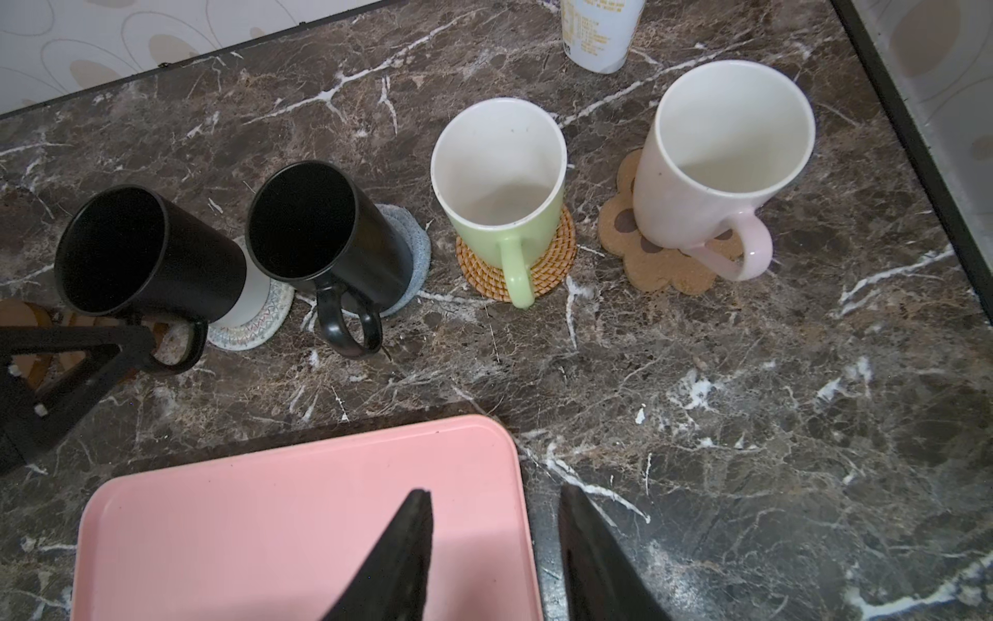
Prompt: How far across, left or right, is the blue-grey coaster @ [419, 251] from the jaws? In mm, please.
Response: Roughly 72 mm to the left.

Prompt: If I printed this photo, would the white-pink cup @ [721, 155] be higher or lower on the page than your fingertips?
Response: The white-pink cup @ [721, 155] is higher in the photo.

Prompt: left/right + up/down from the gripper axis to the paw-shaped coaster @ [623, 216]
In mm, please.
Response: Aligning the claw with the paw-shaped coaster @ [623, 216] in gripper coordinates takes 107 mm to the right and 21 mm up.

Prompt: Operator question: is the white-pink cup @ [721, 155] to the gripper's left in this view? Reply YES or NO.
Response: NO

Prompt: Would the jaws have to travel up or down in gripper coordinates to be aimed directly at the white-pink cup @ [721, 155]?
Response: For pointing at the white-pink cup @ [721, 155], the required vertical shift in the gripper's frame is up.

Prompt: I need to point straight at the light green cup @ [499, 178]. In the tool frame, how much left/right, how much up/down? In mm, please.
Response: The sideways and vertical offset from the gripper's axis to the light green cup @ [499, 178] is 1 mm to the right and 51 mm up.

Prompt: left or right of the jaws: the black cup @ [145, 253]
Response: I'm going with left.

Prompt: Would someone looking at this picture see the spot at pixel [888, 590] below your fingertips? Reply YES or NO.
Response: YES.

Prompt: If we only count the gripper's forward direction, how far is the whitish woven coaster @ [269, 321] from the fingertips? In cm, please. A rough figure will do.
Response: 22 cm forward.

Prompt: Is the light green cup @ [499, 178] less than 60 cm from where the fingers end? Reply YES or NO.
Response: YES

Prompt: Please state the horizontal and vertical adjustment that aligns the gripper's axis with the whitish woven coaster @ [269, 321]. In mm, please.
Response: Move the gripper 211 mm to the left and 66 mm down.

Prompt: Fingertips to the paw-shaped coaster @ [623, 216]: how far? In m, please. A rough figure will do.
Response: About 0.26 m straight-line.

